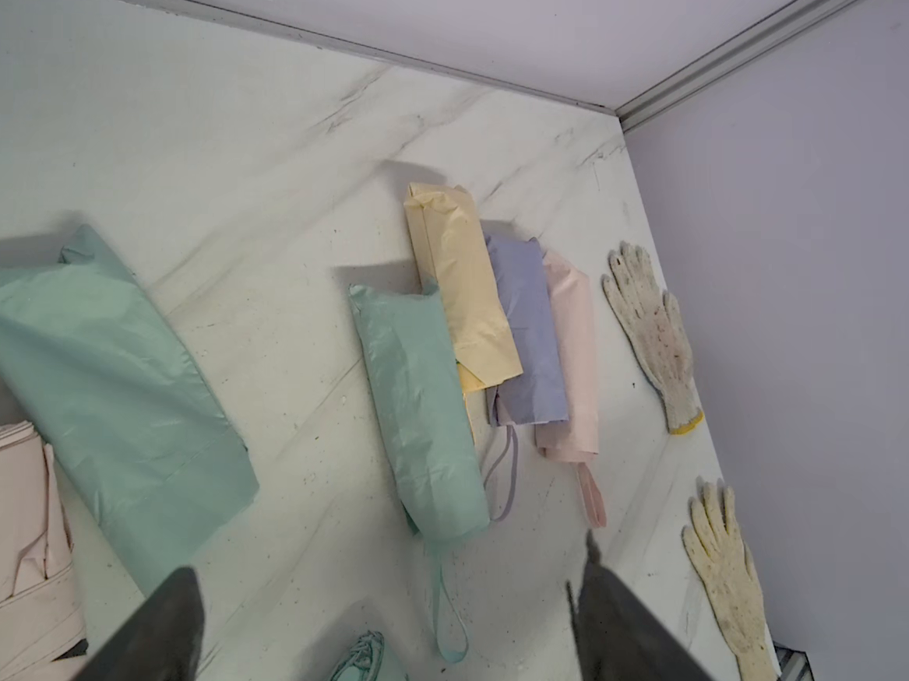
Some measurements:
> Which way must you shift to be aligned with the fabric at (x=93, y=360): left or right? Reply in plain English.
Left for the fabric at (x=93, y=360).
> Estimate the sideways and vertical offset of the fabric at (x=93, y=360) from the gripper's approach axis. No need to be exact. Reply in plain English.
Move the gripper 0.17m left and 0.07m down.
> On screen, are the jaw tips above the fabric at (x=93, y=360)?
No.
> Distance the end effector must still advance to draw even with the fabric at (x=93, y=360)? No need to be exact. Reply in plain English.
The fabric at (x=93, y=360): 0.18m.
